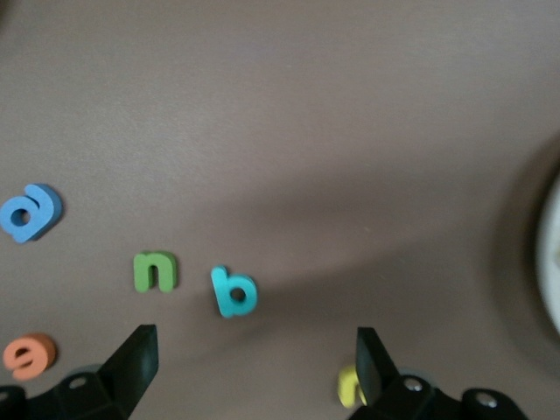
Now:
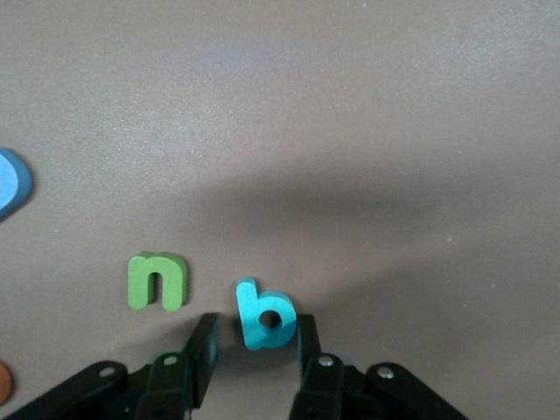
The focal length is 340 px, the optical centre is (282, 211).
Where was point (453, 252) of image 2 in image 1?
[370, 238]
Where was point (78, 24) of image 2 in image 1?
[88, 94]
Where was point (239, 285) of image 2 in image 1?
[213, 271]
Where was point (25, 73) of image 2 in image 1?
[54, 130]
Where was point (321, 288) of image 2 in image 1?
[274, 270]
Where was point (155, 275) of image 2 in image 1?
[153, 267]
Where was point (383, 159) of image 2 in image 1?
[312, 174]
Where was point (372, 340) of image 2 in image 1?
[315, 306]
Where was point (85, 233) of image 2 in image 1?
[101, 240]
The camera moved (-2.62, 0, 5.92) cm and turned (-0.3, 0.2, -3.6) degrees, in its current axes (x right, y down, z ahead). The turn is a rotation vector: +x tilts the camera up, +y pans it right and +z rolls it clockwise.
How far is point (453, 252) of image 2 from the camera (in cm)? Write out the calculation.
Same point in image 1: (370, 238)
Lens distortion: small
Without the rotation = (370, 238) rotated by (0.3, -0.2, 3.6) degrees = (367, 242)
Disparity in x = 367 - 453 = -86 px
Pixels from centre = 367 - 282 = 85 px
Depth = (focal length * move right - pixels from centre * move ahead) / disparity = (340 * (-2.62) - 85 * 5.92) / (-86) = (-890.8 - 503.2) / (-86) = -1394 / (-86) = 16.2 cm
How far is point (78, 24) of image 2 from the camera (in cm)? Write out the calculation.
Same point in image 1: (88, 94)
Lens distortion: small
Without the rotation = (88, 94) rotated by (0.3, -0.2, 3.6) degrees = (94, 80)
Disparity in y = 80 - 24 = 56 px
Pixels from centre = 80 - 211 = -131 px
Depth = (focal length * move down - pixels from centre * move ahead) / disparity = (340 * 0 - (-131) * 5.92) / 56 = (0 - (-775.52)) / 56 = 775.52 / 56 = 13.8 cm
